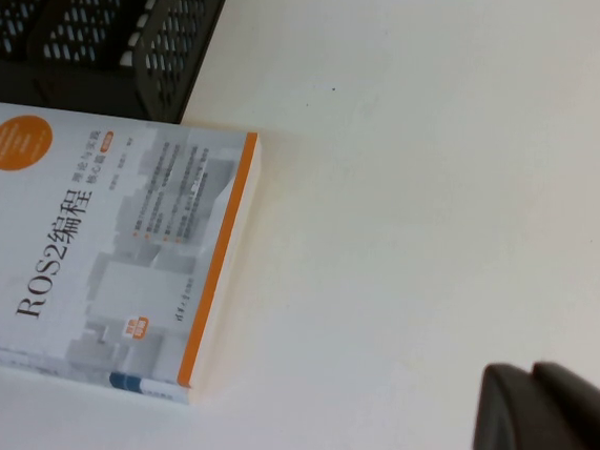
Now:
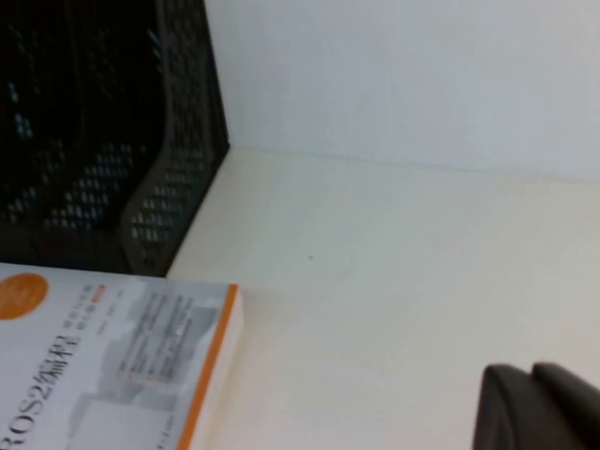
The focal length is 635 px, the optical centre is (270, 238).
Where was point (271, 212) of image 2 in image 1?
[293, 36]
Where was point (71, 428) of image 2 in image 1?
[91, 290]
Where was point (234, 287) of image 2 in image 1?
[253, 137]
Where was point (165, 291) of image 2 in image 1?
[178, 140]
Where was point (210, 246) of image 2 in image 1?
[225, 79]
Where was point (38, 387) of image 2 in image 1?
[53, 246]
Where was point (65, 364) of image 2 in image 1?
[79, 221]
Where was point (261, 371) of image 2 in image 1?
[281, 224]
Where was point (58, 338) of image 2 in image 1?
[69, 192]
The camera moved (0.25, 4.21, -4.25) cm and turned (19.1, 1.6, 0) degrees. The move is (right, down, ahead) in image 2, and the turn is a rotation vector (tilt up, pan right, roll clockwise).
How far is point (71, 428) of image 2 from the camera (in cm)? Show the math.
Match in image 1: (91, 290)
Lens distortion: small
Corrected for the turn = (91, 290) rotated by (-19.1, -1.6, 0) degrees = (55, 519)
Shift in y = 519 - 428 = 91 px
Pixels from centre = 519 - 238 = 281 px
Depth = (focal length * move down - pixels from centre * move ahead) / shift = (635 * 4.21 - 281 * (-4.25)) / 91 = (2673.35 - (-1194.25)) / 91 = 3867.6 / 91 = 42.5 cm
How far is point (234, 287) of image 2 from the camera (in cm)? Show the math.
Match in image 1: (253, 137)
Lens distortion: small
Corrected for the turn = (253, 137) rotated by (-19.1, -1.6, 0) degrees = (235, 351)
Shift in y = 351 - 287 = 64 px
Pixels from centre = 351 - 238 = 113 px
Depth = (focal length * move down - pixels from centre * move ahead) / shift = (635 * 4.21 - 113 * (-4.25)) / 64 = (2673.35 - (-480.25)) / 64 = 3153.6 / 64 = 49.3 cm
